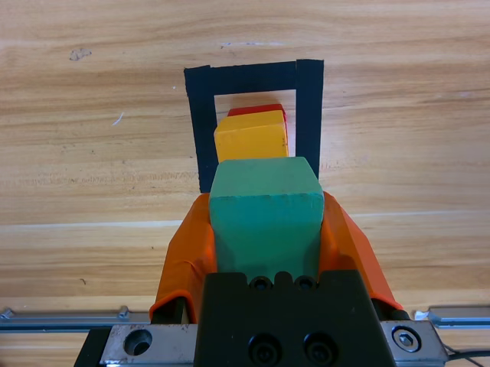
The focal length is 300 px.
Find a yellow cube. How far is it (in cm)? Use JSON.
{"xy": [250, 135], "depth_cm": 16.2}
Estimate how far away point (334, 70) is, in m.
0.219
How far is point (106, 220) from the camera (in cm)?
28.1
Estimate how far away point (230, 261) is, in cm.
11.9
